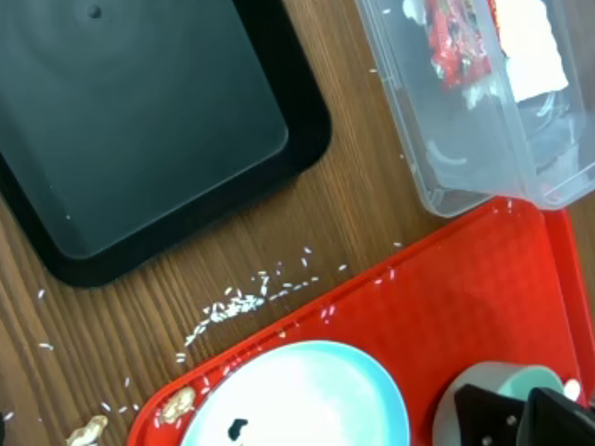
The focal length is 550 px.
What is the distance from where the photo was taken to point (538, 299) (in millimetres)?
498

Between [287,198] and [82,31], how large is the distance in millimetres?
165

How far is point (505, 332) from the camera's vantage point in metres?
0.482

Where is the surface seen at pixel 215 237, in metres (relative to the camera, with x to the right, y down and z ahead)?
(-0.054, 0.009, 0.353)

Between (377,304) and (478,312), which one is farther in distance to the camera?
(478,312)

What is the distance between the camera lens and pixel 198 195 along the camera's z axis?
0.344 meters

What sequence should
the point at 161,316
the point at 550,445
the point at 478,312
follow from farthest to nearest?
1. the point at 478,312
2. the point at 161,316
3. the point at 550,445

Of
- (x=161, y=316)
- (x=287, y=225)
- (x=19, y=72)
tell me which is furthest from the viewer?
(x=287, y=225)

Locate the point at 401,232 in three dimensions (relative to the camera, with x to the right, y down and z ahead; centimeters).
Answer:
(7.9, 0.7, 42.3)

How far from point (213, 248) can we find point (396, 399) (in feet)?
0.595

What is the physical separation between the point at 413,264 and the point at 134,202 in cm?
21.8

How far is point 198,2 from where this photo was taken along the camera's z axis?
0.334 m

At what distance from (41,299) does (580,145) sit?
0.396 m

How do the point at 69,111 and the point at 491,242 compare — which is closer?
the point at 69,111

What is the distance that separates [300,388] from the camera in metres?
0.382

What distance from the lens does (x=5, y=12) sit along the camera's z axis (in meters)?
0.285

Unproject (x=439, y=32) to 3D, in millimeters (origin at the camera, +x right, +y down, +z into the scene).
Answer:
(96, -129, 376)

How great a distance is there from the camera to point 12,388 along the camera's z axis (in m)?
0.303

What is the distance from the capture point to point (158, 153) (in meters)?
0.330

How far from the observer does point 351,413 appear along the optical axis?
40.3 cm

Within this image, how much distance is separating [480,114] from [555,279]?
0.221m

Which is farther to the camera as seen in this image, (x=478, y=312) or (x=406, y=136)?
(x=478, y=312)

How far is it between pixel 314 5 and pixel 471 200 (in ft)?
0.635
